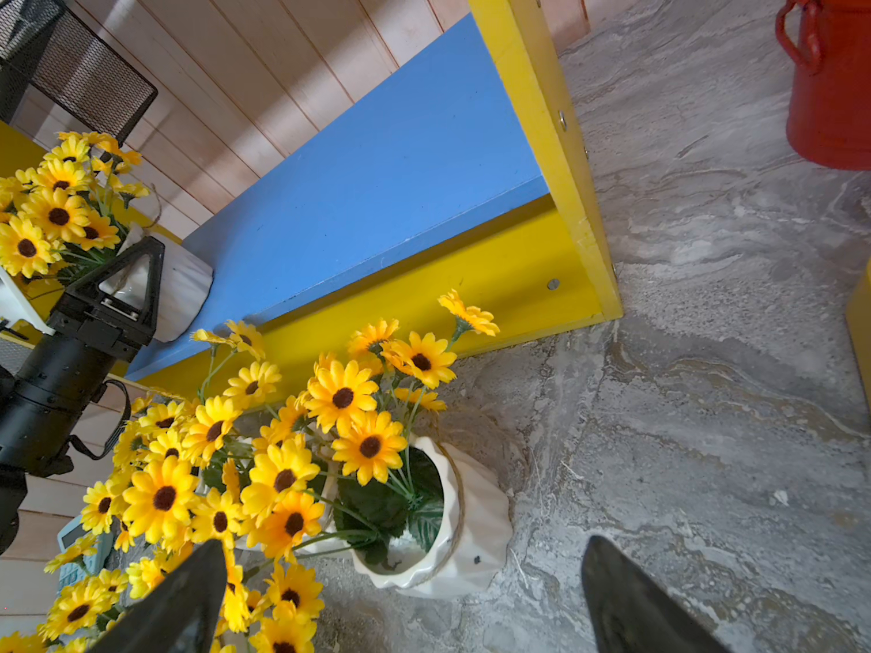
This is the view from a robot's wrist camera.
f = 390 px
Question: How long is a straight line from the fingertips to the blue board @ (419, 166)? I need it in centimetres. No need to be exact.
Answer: 23 centimeters

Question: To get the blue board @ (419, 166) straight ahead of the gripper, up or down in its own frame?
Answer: up

